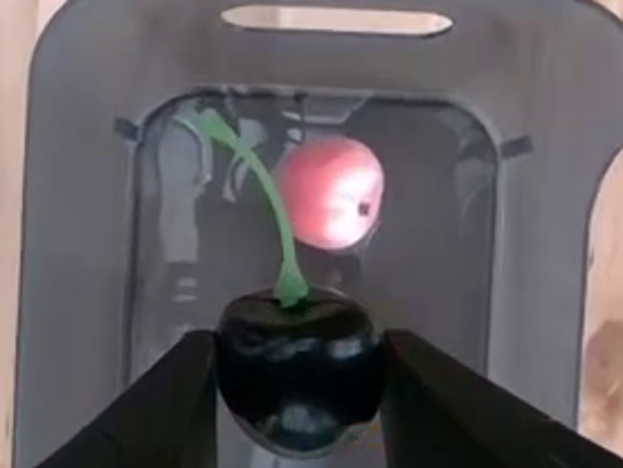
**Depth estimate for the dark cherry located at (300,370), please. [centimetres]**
9.8 centimetres

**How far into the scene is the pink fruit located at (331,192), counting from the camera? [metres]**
0.213 metres

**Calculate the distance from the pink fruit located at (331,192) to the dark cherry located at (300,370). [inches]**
4.7 inches

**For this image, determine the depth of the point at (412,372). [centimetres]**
9.0 centimetres

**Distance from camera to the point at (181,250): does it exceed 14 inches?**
Nope

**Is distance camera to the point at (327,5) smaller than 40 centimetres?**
Yep

